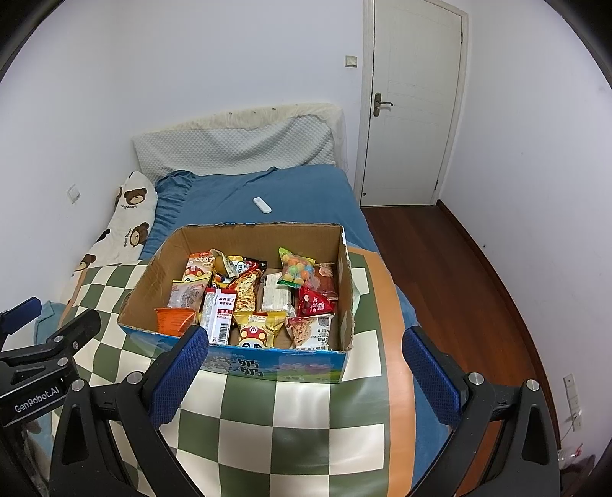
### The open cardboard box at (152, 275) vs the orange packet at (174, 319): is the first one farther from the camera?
yes

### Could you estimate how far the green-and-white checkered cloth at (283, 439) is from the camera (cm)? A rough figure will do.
It's about 25 cm away.

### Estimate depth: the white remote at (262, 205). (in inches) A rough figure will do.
About 49 in from the camera.

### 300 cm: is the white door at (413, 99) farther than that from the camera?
no

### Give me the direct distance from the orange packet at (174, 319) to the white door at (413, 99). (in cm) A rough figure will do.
Straight line: 187 cm.

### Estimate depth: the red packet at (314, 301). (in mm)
The camera is 367 mm from the red packet at (314, 301).

